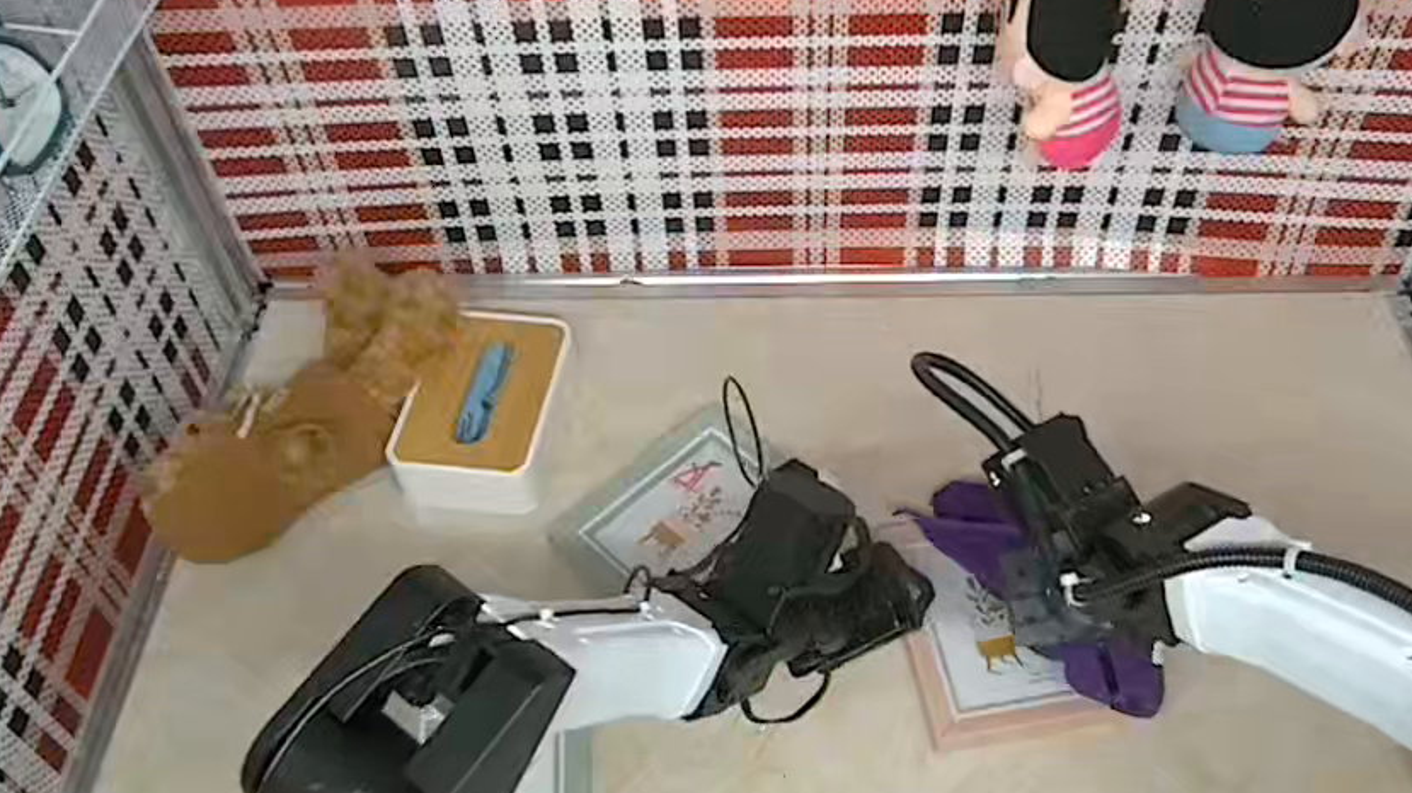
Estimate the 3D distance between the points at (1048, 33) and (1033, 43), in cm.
1.4
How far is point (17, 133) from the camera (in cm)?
75.0
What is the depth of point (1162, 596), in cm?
64.0
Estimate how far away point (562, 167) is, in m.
1.188
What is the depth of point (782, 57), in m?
1.094
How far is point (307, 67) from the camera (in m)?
1.089
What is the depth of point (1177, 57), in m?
1.087
